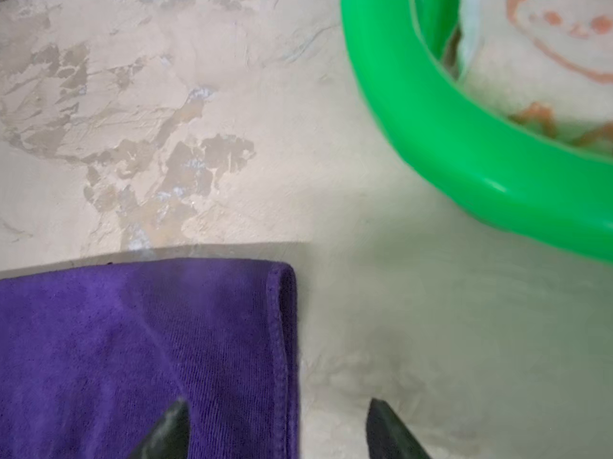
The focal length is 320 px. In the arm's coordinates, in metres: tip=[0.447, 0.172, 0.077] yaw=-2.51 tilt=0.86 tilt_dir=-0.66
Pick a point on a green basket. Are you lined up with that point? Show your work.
Green basket: pixel (469, 156)
Where the gripper would land if lowered vertically: (313, 402)
Error right in the picture ≈ 0.051 m
Error up in the picture ≈ 0.049 m
Picture right, in the arm's axes = (cos(yaw), sin(yaw)) = (cos(-2.51), sin(-2.51)) = (-0.807, -0.590)
Picture up, in the arm's axes = (-sin(yaw), cos(yaw)) = (0.590, -0.807)
Move = error right * picture right + error up * picture up = 0.051 * (-0.807, -0.590) + 0.049 * (0.590, -0.807) = (-0.012, -0.070) m
Target = tip + move = (0.447, 0.172) + (-0.012, -0.070) = (0.435, 0.102) m
Length of the move = sqrt((-0.012)^2 + (-0.070)^2) = 0.071 m
Lined up (within 0.02 m)? 0.071 >= 0.02, so no
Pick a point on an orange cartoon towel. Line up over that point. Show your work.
Orange cartoon towel: pixel (567, 33)
Where the gripper would land if lowered vertically: (313, 402)
Error right in the picture ≈ 0.104 m
Error up in the picture ≈ 0.116 m
Picture right, in the arm's axes = (cos(yaw), sin(yaw)) = (cos(-2.51), sin(-2.51)) = (-0.807, -0.590)
Picture up, in the arm's axes = (-sin(yaw), cos(yaw)) = (0.590, -0.807)
Move = error right * picture right + error up * picture up = 0.104 * (-0.807, -0.590) + 0.116 * (0.590, -0.807) = (-0.015, -0.155) m
Target = tip + move = (0.447, 0.172) + (-0.015, -0.155) = (0.432, 0.017) m
Length of the move = sqrt((-0.015)^2 + (-0.155)^2) = 0.156 m
Already lined up (within 0.02 m)? 0.156 >= 0.02, so no
